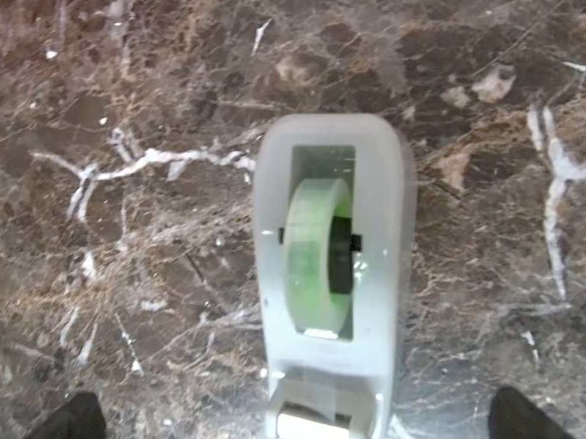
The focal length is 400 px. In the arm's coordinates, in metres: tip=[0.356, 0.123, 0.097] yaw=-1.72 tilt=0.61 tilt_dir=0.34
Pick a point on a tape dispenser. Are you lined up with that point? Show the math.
Tape dispenser: pixel (336, 264)
Spot straight below the gripper: (344, 343)
Gap right in the image ≈ 0.001 m
Gap up in the image ≈ 0.028 m
Image right, in the arm's axes = (cos(yaw), sin(yaw)) = (cos(-1.72), sin(-1.72)) = (-0.149, -0.989)
Image up, in the arm's axes = (-sin(yaw), cos(yaw)) = (0.989, -0.149)
Move = gap right * image right + gap up * image up = 0.001 * (-0.149, -0.989) + 0.028 * (0.989, -0.149) = (0.028, -0.005) m
Target = tip + move = (0.356, 0.123) + (0.028, -0.005) = (0.384, 0.118) m
Length of the move = sqrt(0.028^2 + (-0.005)^2) = 0.028 m
Lined up (within 0.02 m)? 0.028 >= 0.02, so no
